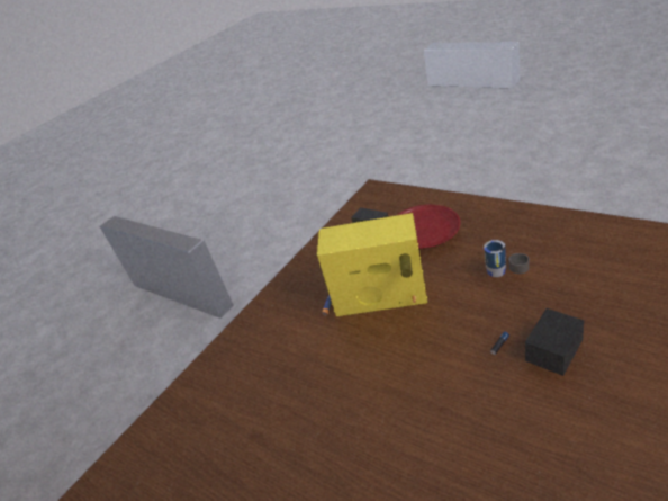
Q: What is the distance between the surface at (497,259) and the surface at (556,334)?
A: 19 cm
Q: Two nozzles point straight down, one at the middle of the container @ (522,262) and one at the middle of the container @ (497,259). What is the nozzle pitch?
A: 4 cm
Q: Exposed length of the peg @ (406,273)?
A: 4 cm
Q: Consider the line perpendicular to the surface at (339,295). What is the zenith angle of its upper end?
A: 90 deg
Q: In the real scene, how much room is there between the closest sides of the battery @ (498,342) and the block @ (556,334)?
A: 4 cm
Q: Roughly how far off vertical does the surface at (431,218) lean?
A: 88 deg
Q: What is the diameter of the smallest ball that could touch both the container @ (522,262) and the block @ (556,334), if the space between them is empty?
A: 13 cm
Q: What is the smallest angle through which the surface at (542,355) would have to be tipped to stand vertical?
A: 1 deg
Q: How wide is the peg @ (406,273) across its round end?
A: 2 cm
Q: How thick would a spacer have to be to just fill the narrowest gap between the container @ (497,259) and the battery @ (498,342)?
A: 14 cm
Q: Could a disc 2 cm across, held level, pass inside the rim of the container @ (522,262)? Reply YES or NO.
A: YES
